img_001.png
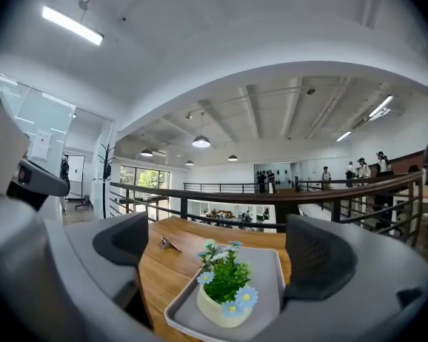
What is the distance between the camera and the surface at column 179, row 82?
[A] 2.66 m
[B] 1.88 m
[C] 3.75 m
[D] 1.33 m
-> [D] 1.33 m
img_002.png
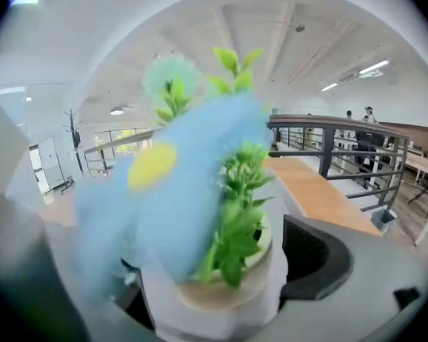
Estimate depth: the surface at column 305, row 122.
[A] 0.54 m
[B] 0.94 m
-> [A] 0.54 m
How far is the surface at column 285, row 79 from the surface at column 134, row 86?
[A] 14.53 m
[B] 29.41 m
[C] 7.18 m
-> [C] 7.18 m
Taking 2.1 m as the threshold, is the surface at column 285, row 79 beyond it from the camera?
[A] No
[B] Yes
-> [B] Yes
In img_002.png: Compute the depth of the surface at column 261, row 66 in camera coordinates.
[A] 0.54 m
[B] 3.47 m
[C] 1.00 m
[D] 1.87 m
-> [B] 3.47 m
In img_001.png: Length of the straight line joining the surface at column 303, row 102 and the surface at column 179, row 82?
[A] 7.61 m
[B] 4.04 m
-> [B] 4.04 m
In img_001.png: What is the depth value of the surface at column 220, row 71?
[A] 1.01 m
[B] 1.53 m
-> [A] 1.01 m
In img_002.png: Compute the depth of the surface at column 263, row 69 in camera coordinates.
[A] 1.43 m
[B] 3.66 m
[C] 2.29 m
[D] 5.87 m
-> [B] 3.66 m
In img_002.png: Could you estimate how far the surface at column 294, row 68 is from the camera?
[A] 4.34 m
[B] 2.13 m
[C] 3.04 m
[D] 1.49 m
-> [C] 3.04 m
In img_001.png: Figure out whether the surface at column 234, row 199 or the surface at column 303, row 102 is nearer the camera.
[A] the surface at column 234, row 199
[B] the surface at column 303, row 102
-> [A] the surface at column 234, row 199
